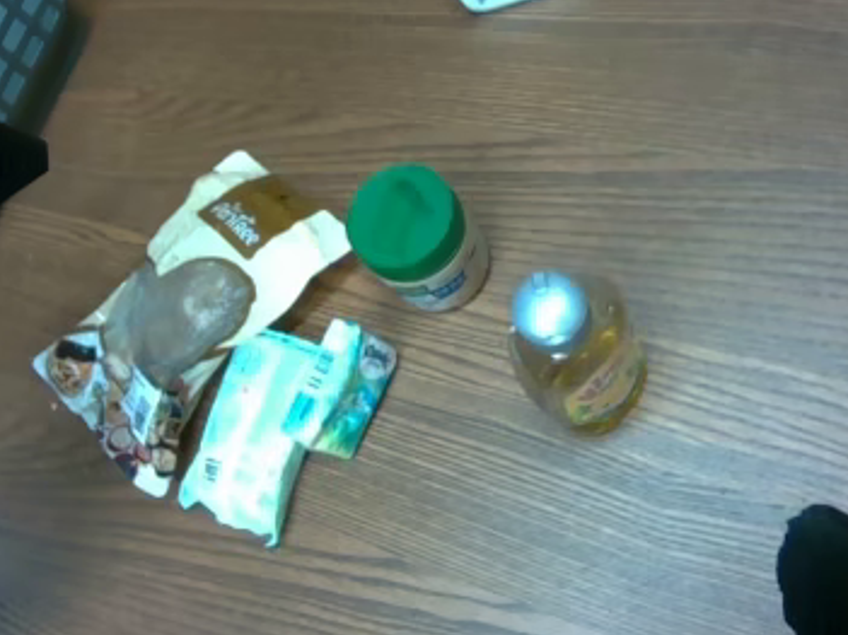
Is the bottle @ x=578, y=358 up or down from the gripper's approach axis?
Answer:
down
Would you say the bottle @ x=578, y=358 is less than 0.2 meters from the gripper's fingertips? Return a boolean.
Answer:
false
